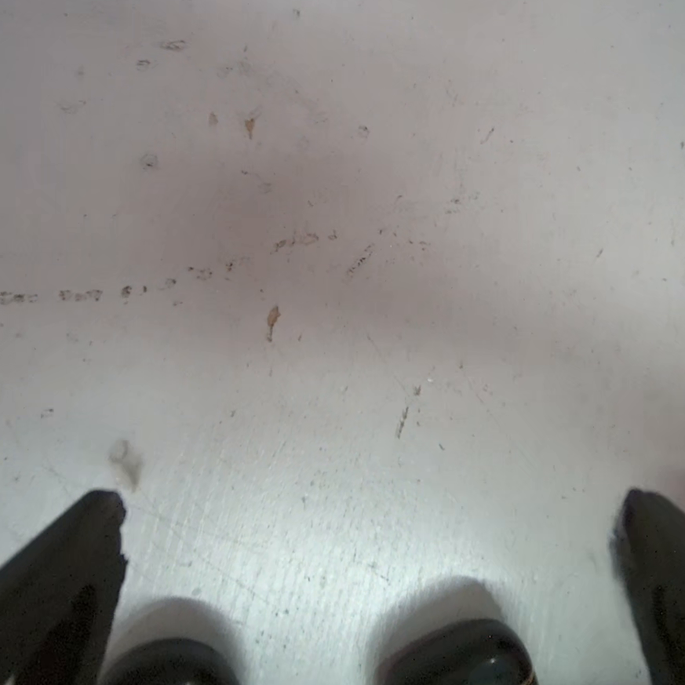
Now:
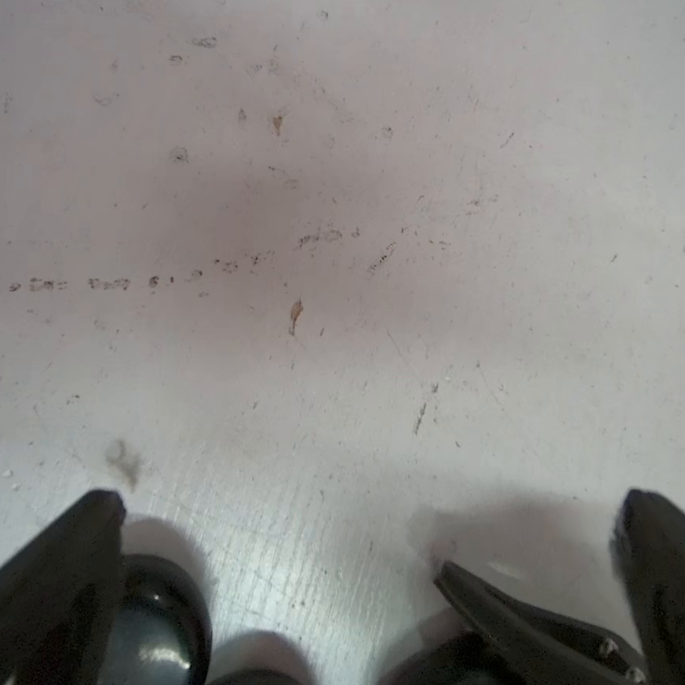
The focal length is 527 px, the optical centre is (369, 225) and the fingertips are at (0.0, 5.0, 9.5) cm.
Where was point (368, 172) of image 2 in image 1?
[344, 173]
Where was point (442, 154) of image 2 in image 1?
[421, 153]
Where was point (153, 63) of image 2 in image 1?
[120, 68]
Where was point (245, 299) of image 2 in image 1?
[220, 306]
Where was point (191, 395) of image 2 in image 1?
[167, 405]
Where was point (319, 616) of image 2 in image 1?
[303, 624]
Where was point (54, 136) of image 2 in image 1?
[20, 147]
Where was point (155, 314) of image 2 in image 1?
[129, 324]
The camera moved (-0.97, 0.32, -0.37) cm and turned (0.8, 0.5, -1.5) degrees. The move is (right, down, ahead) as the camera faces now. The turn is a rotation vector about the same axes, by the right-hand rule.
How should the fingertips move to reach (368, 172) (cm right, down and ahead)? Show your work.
Same point in image 1: (344, 173)
Lens distortion: small
With the camera's turn undone = (344, 173) rotated by (-0.8, -0.5, 1.5) degrees = (341, 180)
Disparity in x = 341 - 368 = -27 px
Pixels from centre = 341 - 369 = -28 px
Depth = (focal length · move right - pixels from centre · move ahead) / disparity = (527 · (-0.97) - (-28) · (-0.37)) / (-27) = (-511.19 - 10.36) / (-27) = -521.55 / (-27) = 19.3 cm
Right of the camera = (x - centre x) · depth / focal length = (368 - 369) · 19.3 / 527 = 0.0 cm
Down from the camera = (y - centre y) · depth / focal length = (172 - 225) · 19.3 / 527 = -1.9 cm
Offset = (right, down, depth) - fingertips = (0.0, -1.9, 19.3) - (0.0, 5.0, 9.5) = (0.0, -6.9, 9.8) cm
Between the fingers? no
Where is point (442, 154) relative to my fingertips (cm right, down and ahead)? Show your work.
Same point in image 1: (421, 153)
Lens distortion: small
With the camera's turn undone = (421, 153) rotated by (-0.8, -0.5, 1.5) degrees = (418, 162)
Disparity in x = 418 - 442 = -24 px
Pixels from centre = 418 - 369 = 49 px
Depth = (focal length · move right - pixels from centre · move ahead) / disparity = (527 · (-0.97) - 49 · (-0.37)) / (-24) = (-511.19 - (-18.13)) / (-24) = -493.06 / (-24) = 20.5 cm
Right of the camera ≈ 2.9 cm
Down from the camera ≈ -2.6 cm
Offset = (right, down, depth) - fingertips = (2.9, -2.6, 20.5) - (0.0, 5.0, 9.5) = (2.9, -7.6, 11.0) cm
Between the fingers? no
